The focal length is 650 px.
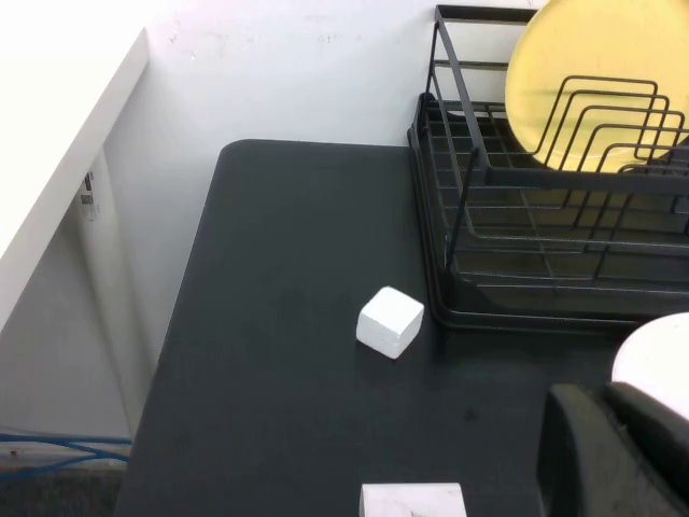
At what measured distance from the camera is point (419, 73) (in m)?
0.70

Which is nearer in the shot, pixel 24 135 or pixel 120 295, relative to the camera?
pixel 24 135

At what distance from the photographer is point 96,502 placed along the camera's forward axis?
1.17 metres

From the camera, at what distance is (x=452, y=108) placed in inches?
28.83

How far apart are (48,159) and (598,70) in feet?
1.55

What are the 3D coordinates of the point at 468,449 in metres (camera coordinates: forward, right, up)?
(0.409, 0.080, -0.114)

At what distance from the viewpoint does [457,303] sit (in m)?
0.49

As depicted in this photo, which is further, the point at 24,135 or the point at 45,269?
the point at 45,269

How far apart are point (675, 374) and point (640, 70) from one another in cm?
29.2

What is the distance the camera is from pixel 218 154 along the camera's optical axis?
29.87 inches

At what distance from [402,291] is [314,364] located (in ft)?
0.35

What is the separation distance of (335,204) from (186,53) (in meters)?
0.23

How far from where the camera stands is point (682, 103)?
0.61m

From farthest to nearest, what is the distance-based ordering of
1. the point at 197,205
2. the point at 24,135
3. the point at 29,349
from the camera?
the point at 29,349, the point at 197,205, the point at 24,135

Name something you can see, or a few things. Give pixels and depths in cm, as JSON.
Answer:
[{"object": "white cube", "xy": [390, 321], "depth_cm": 45.5}]

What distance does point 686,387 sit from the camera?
1.467 ft

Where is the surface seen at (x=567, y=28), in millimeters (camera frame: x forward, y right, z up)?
(574, 199, 210)

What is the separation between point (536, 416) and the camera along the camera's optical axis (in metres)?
0.43
